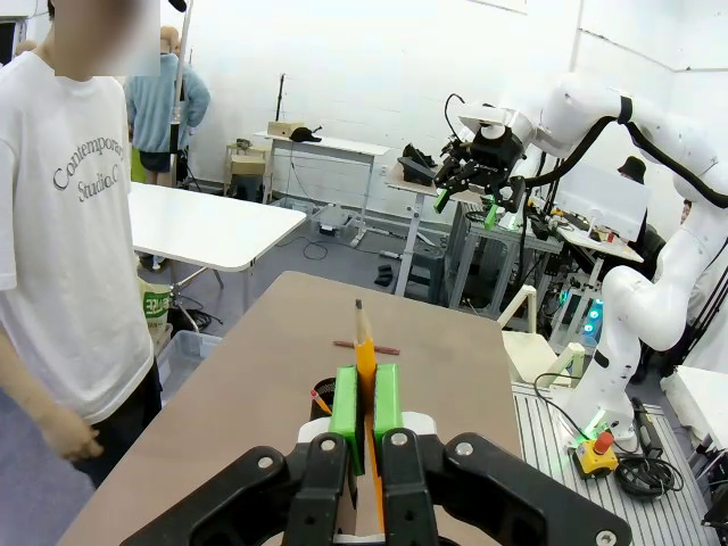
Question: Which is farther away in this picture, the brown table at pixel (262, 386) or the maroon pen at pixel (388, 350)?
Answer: the maroon pen

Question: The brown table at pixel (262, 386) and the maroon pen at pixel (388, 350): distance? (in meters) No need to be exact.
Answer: 0.29 meters

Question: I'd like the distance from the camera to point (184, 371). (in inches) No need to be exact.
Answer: 75 inches

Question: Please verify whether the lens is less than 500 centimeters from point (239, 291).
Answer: yes

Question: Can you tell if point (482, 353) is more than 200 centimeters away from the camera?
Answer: no

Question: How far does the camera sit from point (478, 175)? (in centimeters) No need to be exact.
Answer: 66 centimeters

